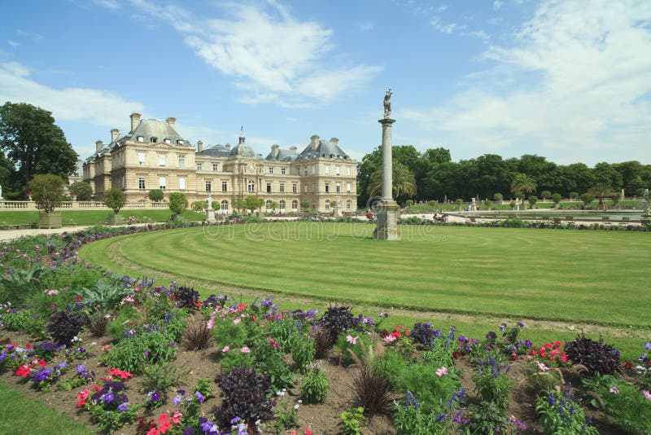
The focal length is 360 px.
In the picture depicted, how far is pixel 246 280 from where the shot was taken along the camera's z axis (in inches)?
447

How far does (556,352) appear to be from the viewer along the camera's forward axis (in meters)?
5.12

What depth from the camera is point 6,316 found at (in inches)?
271

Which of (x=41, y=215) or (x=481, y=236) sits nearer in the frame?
(x=481, y=236)

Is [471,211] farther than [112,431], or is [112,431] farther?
[471,211]

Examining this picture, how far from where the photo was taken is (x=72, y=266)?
10.3 metres

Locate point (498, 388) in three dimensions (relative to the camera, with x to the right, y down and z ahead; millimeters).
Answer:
(2044, 2015, 4254)

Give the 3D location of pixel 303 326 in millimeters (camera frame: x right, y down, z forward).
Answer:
(-384, 1866, 6180)

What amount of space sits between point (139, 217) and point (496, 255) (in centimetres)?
3943

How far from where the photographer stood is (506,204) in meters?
74.1

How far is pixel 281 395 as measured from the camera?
454 cm

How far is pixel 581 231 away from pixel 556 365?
27.5m

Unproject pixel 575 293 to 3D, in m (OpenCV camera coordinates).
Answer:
(6.67, 2.03, 9.59)

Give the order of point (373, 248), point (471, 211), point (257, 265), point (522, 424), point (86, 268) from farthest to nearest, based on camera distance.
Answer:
point (471, 211) → point (373, 248) → point (257, 265) → point (86, 268) → point (522, 424)

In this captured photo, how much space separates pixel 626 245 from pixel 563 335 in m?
16.0

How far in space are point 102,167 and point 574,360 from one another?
86.7 metres

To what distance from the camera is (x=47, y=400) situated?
470cm

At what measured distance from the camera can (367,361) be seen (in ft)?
16.3

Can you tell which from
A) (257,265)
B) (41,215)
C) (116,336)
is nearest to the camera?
(116,336)

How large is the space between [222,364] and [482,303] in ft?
21.5

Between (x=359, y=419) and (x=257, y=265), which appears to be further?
(x=257, y=265)

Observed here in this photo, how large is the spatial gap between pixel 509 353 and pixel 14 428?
6539 mm

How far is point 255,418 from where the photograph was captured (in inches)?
161
